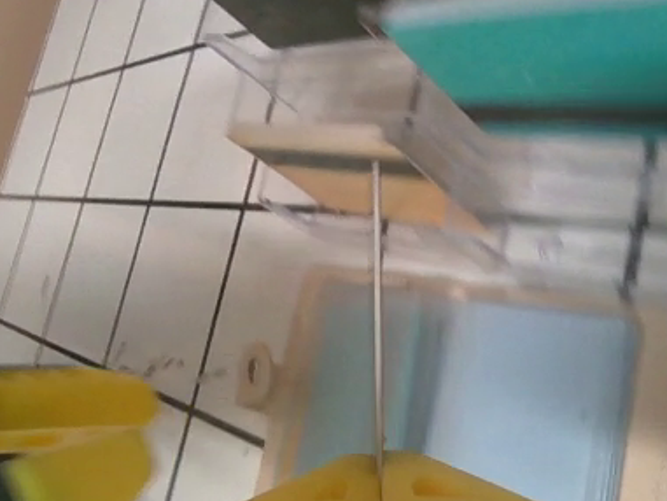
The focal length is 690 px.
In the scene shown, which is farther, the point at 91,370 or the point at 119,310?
the point at 119,310

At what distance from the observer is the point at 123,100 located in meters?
0.486

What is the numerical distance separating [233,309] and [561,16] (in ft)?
0.729

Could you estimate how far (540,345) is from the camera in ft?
0.674

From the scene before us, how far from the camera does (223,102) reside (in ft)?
1.258

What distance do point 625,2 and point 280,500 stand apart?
0.107m

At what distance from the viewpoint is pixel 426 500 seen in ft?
0.248

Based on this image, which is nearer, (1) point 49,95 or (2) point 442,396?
(2) point 442,396

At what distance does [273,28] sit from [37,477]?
16.1 centimetres

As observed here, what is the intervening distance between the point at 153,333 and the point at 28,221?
25.2 cm

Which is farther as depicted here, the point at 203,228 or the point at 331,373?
the point at 203,228

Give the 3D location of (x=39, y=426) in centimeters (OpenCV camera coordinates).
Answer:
(-9.8, 5.9, 23.7)

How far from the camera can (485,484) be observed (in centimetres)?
8.0

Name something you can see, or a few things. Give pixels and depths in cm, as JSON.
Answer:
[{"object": "card", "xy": [596, 48], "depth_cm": 14.2}]

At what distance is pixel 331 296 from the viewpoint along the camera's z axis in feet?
0.913

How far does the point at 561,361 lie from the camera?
0.199 m

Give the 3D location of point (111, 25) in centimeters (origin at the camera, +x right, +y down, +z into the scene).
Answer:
(-17.4, -17.7, 54.6)

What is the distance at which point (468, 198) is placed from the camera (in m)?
0.222
